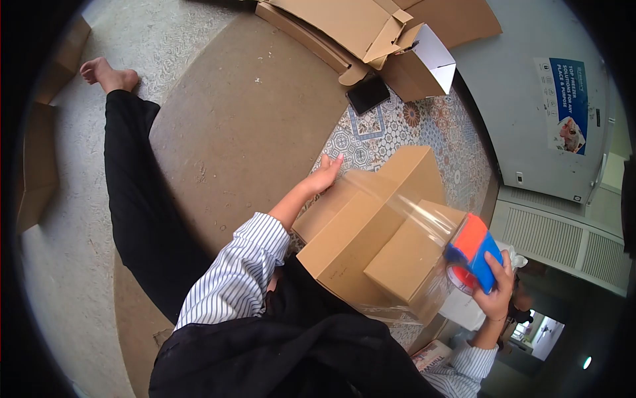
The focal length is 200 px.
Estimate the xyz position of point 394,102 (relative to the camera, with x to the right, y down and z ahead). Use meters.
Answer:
(0.223, -0.352, 0.595)

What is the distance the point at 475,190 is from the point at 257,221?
1.264 meters

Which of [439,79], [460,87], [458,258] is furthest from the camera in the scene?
[460,87]

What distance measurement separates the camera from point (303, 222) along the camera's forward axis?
47.8cm

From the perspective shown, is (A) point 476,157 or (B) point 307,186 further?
(A) point 476,157

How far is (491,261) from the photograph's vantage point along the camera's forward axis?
202 mm

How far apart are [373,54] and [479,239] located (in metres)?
0.482

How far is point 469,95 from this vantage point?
71.7 cm

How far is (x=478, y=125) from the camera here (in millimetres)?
871

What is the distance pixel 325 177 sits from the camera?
41.1 cm

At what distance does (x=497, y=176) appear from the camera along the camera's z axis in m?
1.220

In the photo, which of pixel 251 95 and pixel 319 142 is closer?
pixel 251 95

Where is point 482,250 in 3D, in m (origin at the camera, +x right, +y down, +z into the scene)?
(0.205, 0.058, 0.209)

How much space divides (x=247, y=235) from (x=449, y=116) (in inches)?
37.58

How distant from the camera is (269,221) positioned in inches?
13.24

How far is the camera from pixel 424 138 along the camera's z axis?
69.6 centimetres

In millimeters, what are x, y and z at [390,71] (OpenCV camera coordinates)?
(189, -411, 496)

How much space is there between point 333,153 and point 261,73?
28.5 cm

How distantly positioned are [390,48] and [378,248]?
0.485m

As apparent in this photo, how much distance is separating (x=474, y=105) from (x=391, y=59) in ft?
2.166

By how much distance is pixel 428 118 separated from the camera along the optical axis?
69.0 cm

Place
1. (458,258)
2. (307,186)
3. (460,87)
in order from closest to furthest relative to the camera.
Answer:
(458,258) < (307,186) < (460,87)

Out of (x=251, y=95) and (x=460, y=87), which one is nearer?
(x=251, y=95)
